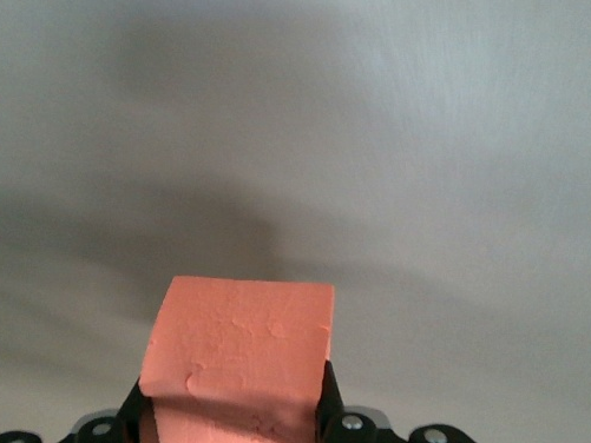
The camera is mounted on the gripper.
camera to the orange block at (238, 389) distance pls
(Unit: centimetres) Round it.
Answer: 13 cm
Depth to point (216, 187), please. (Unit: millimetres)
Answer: 211 mm
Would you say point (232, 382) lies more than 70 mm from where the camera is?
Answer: Yes
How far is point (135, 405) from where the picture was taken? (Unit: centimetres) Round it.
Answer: 13 cm
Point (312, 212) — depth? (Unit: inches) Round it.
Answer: 8 in
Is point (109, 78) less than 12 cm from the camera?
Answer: No
